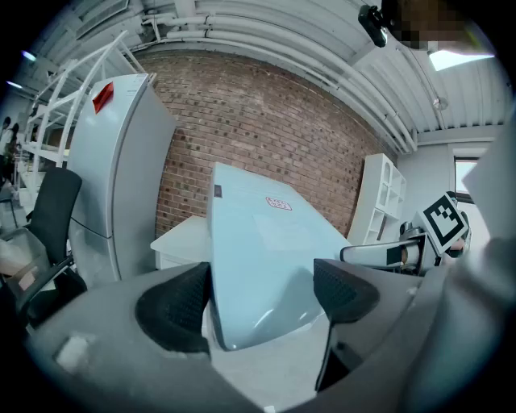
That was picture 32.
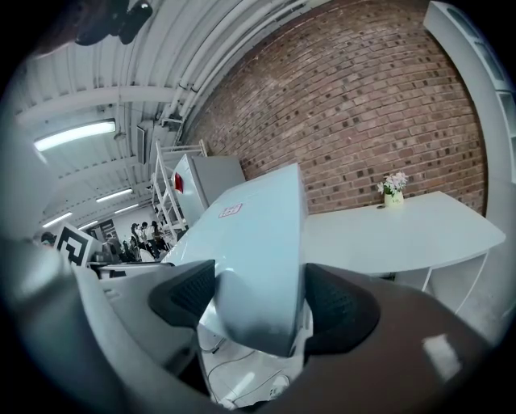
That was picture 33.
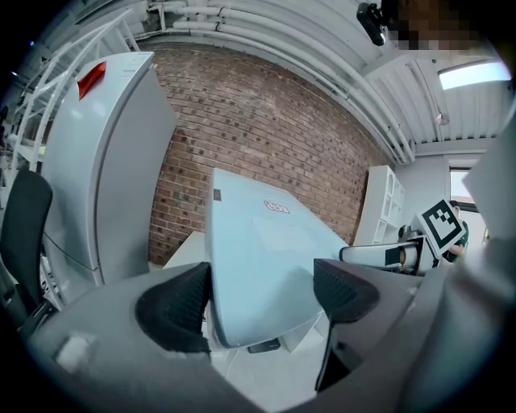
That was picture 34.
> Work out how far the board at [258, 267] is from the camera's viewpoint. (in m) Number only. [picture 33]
0.085
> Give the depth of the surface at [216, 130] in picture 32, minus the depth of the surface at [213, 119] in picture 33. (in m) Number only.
-0.383
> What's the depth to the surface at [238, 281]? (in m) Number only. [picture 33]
0.082
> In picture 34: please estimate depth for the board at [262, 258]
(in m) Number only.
0.093
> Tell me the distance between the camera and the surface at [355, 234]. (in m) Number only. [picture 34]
1.370
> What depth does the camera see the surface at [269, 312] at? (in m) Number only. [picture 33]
0.057
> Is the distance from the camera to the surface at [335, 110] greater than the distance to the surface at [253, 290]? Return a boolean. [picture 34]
True
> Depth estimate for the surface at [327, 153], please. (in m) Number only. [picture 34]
1.090
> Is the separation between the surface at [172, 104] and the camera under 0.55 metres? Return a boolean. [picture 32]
False
